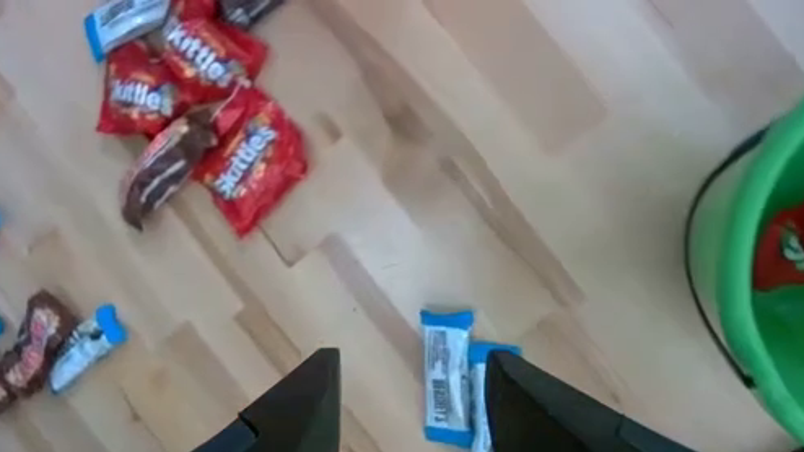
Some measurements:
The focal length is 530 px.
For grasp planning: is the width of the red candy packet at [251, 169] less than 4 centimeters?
no
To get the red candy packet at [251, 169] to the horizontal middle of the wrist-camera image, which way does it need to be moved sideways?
right
